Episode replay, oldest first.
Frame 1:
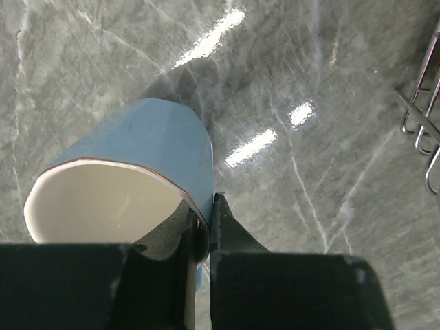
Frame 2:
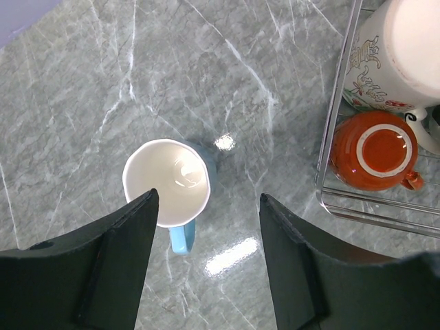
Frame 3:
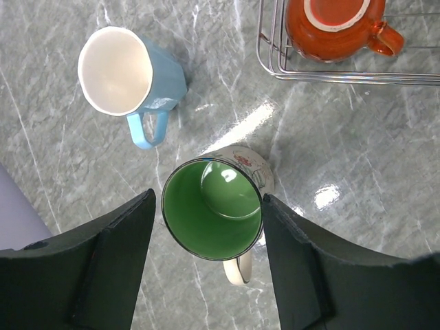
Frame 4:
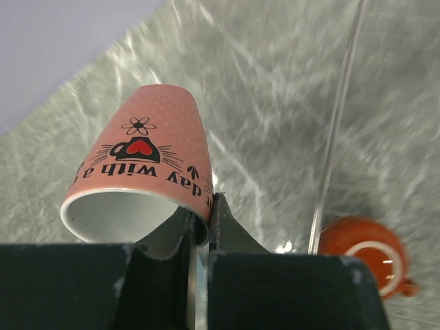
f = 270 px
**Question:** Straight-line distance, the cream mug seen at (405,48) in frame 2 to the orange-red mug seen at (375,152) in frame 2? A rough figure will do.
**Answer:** 93 mm.

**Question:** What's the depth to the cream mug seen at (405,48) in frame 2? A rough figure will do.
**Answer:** 196 mm.

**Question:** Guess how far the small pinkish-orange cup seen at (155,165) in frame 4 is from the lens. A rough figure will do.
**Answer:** 112 mm.

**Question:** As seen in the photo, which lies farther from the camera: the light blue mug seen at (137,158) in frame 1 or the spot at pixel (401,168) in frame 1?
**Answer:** The spot at pixel (401,168) in frame 1.

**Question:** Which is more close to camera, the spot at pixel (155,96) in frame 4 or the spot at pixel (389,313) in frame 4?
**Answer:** The spot at pixel (155,96) in frame 4.

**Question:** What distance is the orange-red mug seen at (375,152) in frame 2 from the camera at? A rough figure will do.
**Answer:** 252 mm.

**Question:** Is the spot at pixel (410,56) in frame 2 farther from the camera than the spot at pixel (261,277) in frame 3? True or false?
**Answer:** False.

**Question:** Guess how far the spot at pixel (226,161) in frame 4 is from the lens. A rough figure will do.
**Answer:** 336 mm.

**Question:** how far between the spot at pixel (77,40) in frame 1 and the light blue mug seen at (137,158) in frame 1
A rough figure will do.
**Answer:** 158 mm.

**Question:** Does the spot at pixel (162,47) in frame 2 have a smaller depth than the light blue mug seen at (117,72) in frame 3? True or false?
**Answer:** False.

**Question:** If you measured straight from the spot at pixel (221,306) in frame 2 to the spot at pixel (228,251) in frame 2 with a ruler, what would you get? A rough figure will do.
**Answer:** 80 mm.

